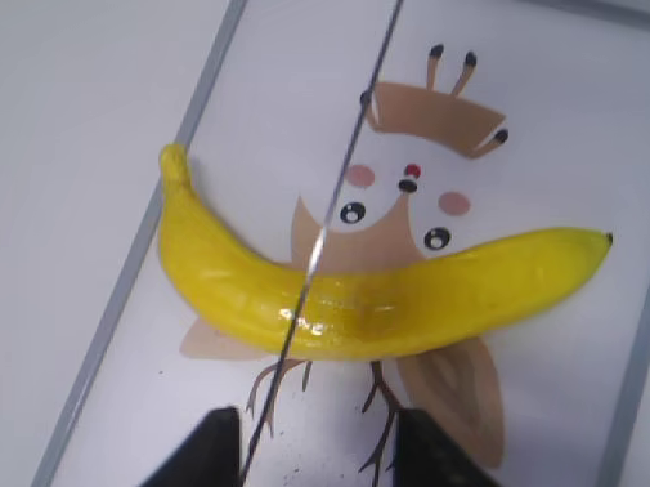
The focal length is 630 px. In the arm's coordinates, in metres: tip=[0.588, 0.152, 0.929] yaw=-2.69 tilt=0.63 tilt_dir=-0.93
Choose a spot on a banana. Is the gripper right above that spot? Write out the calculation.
Banana: pixel (418, 308)
Where the gripper would land: (360, 461)
Offset right in the image ~ 0.024 m
Offset up in the image ~ 0.055 m
Image right, in the arm's axes = (cos(yaw), sin(yaw)) = (cos(-2.69), sin(-2.69)) = (-0.900, -0.436)
Image up, in the arm's axes = (-sin(yaw), cos(yaw)) = (0.436, -0.900)
Move = offset right * image right + offset up * image up = 0.024 * (-0.900, -0.436) + 0.055 * (0.436, -0.900) = (0.002, -0.060) m
New position = tip + move = (0.588, 0.152) + (0.002, -0.060) = (0.590, 0.092) m
Distance to move = sqrt(0.002**2 + (-0.060)**2) = 0.060 m
Lined up (within 0.02 m)? 0.060 >= 0.02, so no
